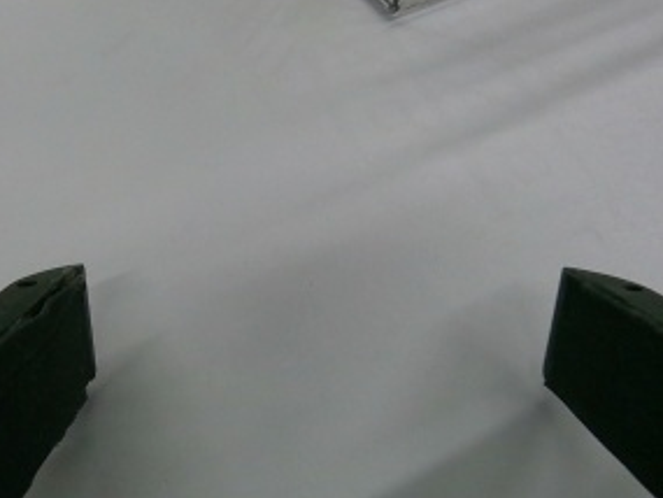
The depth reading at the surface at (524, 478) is 99 millimetres.
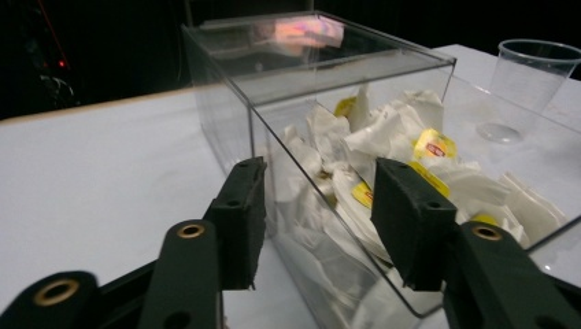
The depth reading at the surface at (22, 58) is 1069 millimetres.
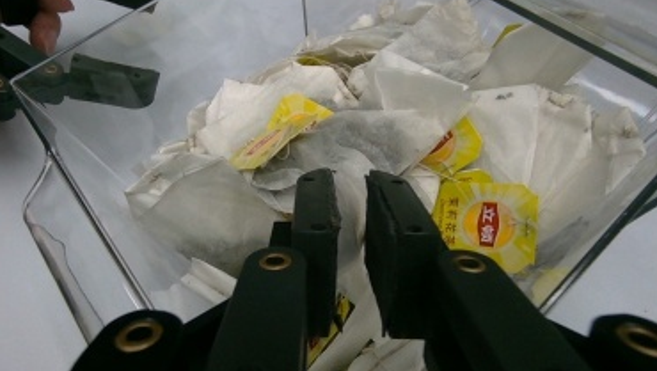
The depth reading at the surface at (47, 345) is 168 millimetres.
